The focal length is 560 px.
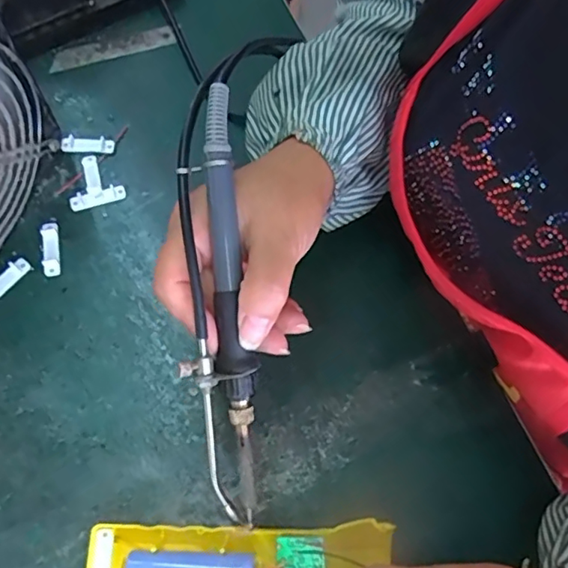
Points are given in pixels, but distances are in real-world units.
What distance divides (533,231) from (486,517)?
17.2cm

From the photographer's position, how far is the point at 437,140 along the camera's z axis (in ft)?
0.931

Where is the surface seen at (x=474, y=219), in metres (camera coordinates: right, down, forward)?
(0.094, -0.032, 0.276)

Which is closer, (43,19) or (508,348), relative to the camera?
(508,348)

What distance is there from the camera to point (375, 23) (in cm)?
34.0

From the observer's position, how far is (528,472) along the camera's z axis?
0.331m

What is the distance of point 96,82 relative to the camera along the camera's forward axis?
0.425m

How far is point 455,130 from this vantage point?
0.273 metres

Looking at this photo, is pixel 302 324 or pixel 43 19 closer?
pixel 302 324

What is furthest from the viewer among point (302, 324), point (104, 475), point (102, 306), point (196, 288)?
point (102, 306)

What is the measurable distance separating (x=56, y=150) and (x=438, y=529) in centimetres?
34.6

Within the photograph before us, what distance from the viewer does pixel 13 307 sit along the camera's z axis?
0.355 m

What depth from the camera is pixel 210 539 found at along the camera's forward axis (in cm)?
29.7

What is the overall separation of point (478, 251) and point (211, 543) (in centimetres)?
20.5

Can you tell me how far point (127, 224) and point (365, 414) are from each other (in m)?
0.201

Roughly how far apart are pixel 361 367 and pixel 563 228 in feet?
0.509

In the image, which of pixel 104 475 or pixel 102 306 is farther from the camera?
pixel 102 306

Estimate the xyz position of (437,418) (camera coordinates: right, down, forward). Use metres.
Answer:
(0.096, 0.084, 0.347)

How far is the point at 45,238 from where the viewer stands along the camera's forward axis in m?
0.368

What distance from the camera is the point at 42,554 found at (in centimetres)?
30.7

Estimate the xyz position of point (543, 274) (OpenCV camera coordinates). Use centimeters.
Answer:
(11.7, -0.4, 25.2)

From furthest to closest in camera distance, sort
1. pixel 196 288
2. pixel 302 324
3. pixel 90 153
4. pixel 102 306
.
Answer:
pixel 90 153
pixel 102 306
pixel 302 324
pixel 196 288

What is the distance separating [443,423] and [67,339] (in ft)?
0.787
